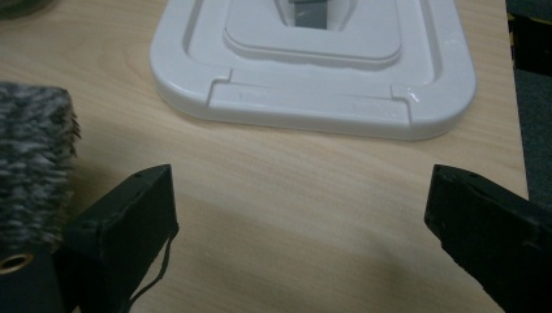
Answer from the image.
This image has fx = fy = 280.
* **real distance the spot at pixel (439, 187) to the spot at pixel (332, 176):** 5.0 cm.
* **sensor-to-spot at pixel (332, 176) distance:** 12.7 cm.
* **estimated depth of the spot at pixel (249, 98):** 13.4 cm.
